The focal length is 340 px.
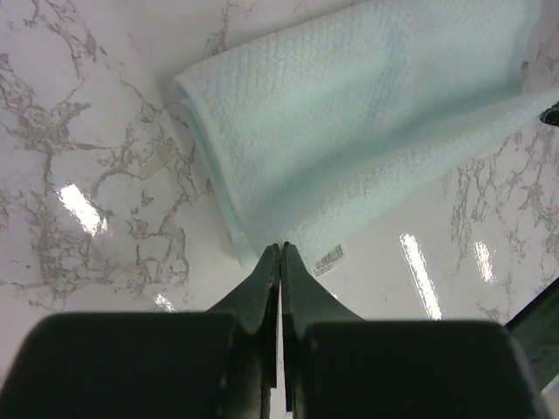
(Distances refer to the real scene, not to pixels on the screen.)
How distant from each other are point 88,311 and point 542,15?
376 millimetres

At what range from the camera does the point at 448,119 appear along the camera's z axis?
22.2 centimetres

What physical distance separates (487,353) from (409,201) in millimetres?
232

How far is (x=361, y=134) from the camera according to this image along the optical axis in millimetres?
204

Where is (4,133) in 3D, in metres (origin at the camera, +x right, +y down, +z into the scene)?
(-0.124, -0.035, 0.150)

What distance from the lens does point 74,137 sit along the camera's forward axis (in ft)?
0.528

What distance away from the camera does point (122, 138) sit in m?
0.169

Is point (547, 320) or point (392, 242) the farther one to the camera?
point (547, 320)

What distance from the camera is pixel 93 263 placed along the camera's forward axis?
0.177m

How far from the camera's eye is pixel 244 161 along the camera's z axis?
0.581ft

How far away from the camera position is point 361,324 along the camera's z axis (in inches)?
1.35

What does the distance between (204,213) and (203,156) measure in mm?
32

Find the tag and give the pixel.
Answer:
(327, 259)

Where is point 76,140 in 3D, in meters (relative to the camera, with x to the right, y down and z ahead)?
(-0.099, -0.034, 0.162)

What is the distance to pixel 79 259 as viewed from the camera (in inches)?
6.83

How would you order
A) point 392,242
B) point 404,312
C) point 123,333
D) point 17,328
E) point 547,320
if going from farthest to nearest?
point 547,320 > point 404,312 > point 392,242 > point 17,328 > point 123,333

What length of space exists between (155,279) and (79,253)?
0.041 m

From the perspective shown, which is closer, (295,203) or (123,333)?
(123,333)
